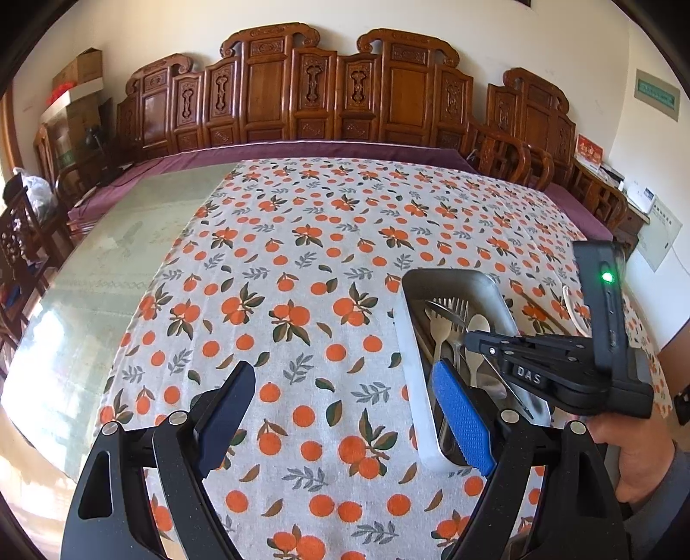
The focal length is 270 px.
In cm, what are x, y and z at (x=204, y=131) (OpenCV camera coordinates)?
(-76.3, -87.8, 109.4)

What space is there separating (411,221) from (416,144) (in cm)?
98.5

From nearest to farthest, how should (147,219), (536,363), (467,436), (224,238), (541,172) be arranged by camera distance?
(467,436), (536,363), (224,238), (147,219), (541,172)

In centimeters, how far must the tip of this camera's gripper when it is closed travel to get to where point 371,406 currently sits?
13.2

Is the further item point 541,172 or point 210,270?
point 541,172

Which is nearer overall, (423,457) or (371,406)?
(423,457)

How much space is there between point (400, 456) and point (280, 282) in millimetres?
250

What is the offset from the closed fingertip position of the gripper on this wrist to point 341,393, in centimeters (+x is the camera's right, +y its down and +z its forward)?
(-0.3, 6.3, 11.4)

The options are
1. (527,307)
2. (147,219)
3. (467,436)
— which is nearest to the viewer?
(467,436)

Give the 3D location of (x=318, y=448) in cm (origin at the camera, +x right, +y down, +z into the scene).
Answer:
(-2.4, 13.9, 20.7)

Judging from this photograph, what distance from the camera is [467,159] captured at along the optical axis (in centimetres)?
106.9

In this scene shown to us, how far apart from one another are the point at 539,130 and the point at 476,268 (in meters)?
1.464

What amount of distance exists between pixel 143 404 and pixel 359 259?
1.108ft

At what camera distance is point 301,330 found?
0.958ft

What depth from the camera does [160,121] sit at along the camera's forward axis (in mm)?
1019

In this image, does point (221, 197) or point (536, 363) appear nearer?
point (536, 363)

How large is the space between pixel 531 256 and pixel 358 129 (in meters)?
1.072

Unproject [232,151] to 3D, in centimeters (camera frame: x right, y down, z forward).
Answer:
(-53.5, -67.5, 104.9)

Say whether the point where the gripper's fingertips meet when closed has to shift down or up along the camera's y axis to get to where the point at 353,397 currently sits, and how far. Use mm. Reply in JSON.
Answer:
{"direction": "down", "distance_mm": 66}

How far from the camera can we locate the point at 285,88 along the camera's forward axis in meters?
1.002

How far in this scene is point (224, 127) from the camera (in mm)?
1096

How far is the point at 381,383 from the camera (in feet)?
0.834

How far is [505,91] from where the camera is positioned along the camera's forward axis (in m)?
0.931

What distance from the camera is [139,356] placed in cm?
24.6

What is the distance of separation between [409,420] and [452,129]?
1.397 m

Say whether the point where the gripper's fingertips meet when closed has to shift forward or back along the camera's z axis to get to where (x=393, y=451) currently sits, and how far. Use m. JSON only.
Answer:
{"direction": "forward", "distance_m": 0.076}

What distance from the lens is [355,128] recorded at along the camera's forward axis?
113.2 cm
